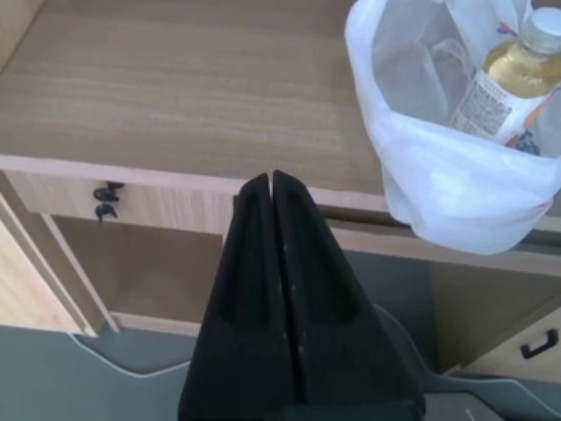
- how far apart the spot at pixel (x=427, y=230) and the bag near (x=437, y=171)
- about 64mm
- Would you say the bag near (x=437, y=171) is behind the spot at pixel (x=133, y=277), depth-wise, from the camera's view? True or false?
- false
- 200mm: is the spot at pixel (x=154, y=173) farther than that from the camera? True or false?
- true
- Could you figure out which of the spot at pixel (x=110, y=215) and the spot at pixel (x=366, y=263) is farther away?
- the spot at pixel (x=366, y=263)
